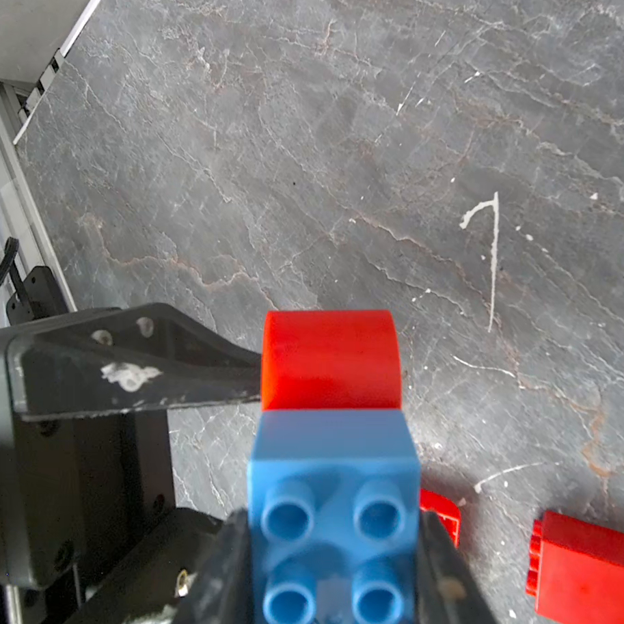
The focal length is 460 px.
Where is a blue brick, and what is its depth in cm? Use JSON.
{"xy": [335, 465], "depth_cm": 8.2}
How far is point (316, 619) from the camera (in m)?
0.08
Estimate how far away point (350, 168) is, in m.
0.28
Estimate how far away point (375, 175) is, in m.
0.28
